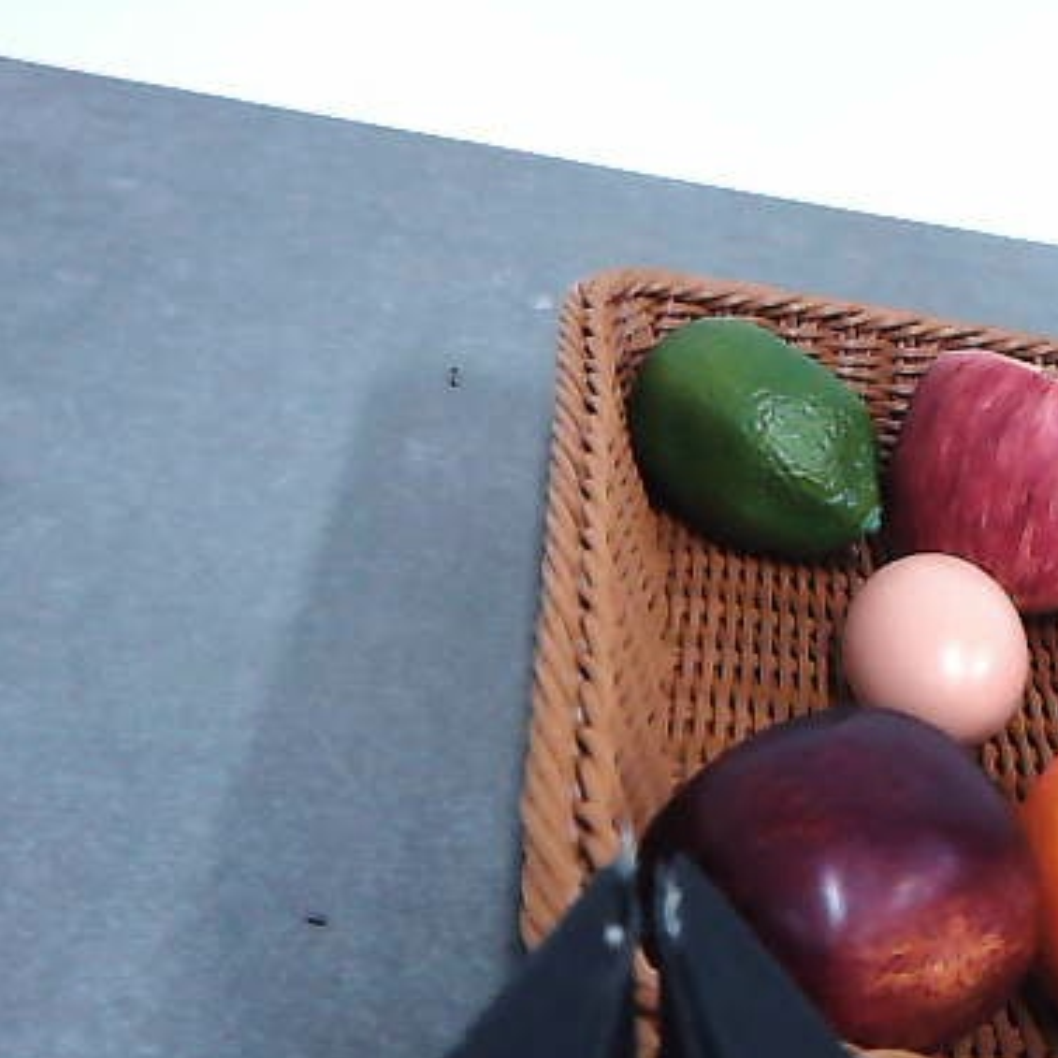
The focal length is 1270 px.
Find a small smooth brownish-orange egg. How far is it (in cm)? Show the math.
Location: (933, 635)
Edges: (852, 606), (1024, 675)
Apparent size = √((1024 − 852)² + (675 − 606)²) = 185 px
True size ≈ 4.3 cm
Distance from the camera = focal length × true size / apparent size = 1270 × 4.3 / 185 = 29.5 cm
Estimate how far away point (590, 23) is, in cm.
65.4
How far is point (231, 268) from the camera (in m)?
0.500
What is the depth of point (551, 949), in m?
0.105
